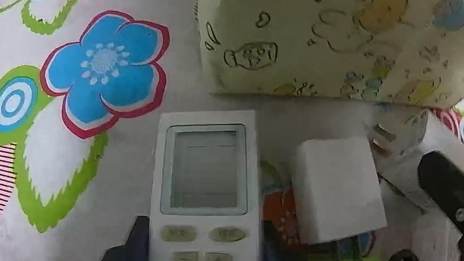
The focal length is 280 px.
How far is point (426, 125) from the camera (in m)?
0.10
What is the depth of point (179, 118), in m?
0.13
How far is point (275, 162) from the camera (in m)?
0.14
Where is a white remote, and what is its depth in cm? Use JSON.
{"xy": [206, 243], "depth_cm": 10.3}
